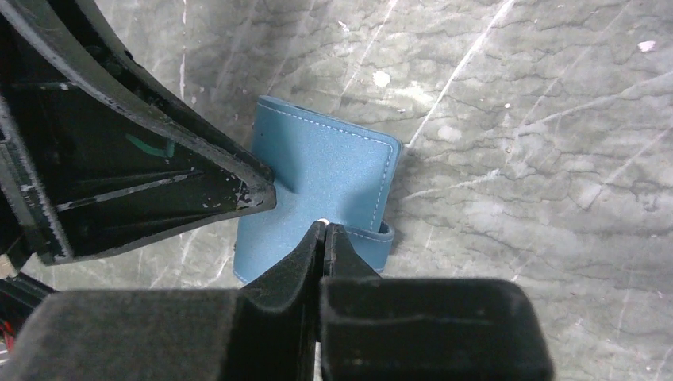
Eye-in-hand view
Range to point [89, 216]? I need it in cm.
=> 12.6 centimeters
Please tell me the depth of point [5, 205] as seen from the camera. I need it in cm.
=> 11.6 centimeters
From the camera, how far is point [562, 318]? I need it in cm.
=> 15.6 centimeters
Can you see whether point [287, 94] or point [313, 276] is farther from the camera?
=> point [287, 94]
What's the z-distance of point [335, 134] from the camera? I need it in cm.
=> 15.3 centimeters
